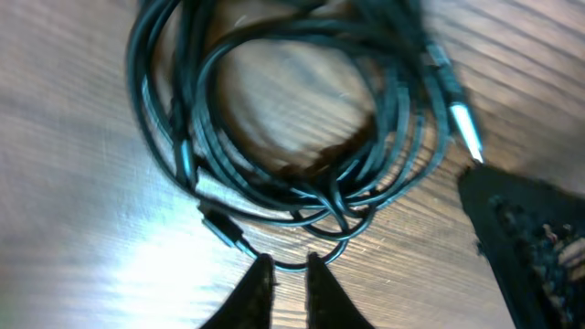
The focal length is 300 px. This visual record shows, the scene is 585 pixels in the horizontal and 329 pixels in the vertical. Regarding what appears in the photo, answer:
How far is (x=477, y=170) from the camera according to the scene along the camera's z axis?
126 millimetres

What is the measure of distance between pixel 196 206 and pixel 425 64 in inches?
5.28

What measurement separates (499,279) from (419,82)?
0.280ft

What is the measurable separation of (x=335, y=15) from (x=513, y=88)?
95 millimetres

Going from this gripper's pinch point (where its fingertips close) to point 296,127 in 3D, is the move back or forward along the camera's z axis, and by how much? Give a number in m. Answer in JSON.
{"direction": "forward", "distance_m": 0.049}

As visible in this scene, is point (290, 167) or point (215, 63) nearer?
point (215, 63)

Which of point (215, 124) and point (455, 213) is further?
point (455, 213)

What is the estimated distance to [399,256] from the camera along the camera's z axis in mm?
202

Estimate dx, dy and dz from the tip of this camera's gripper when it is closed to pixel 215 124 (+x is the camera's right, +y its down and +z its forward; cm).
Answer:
(-3.4, -5.2, 4.0)

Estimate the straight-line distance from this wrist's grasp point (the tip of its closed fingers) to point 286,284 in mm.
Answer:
124

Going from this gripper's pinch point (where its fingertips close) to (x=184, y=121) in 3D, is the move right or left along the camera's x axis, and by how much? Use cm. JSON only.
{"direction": "left", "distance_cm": 4.7}

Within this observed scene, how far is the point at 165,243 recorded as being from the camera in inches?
7.03

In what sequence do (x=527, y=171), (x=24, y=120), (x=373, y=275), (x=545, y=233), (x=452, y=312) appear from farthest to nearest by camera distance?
1. (x=452, y=312)
2. (x=373, y=275)
3. (x=527, y=171)
4. (x=24, y=120)
5. (x=545, y=233)

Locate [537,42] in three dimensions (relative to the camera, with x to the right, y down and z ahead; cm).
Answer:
(10.9, -5.5, 13.1)

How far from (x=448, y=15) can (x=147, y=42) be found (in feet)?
0.403

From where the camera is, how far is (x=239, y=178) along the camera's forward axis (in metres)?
0.149

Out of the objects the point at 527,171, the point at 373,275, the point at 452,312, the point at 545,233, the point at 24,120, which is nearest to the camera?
the point at 545,233

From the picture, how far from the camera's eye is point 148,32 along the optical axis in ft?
0.374

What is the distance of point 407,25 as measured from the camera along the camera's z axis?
0.390 feet

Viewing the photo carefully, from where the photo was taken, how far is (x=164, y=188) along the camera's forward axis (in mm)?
157

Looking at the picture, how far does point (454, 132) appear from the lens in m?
0.152

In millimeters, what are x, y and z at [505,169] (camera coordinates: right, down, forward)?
(122, 2, 169)

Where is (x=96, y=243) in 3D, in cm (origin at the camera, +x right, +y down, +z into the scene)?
(-11.6, 4.6, 17.4)

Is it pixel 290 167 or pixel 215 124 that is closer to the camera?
pixel 215 124

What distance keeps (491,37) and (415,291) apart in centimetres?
18.1

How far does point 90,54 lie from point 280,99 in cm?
8.0

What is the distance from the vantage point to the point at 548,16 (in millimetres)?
126
